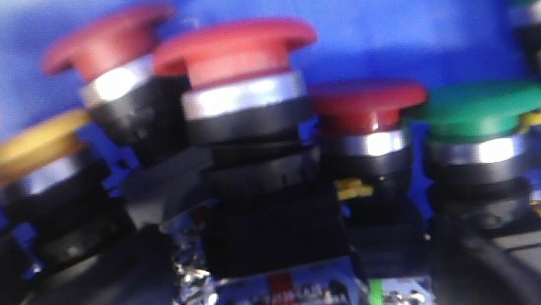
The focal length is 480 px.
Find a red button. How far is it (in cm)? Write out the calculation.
Position in the image: (119, 38)
Edges: (46, 73), (174, 11)
Apparent span = √((174 - 46)² + (73 - 11)²) = 142 px
Real span ≈ 3.6 cm
Distance from the camera = focal length × real span / apparent span = 480 × 3.6 / 142 = 12.2 cm
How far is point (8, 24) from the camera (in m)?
0.146
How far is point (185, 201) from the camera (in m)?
0.129
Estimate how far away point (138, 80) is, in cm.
12.3
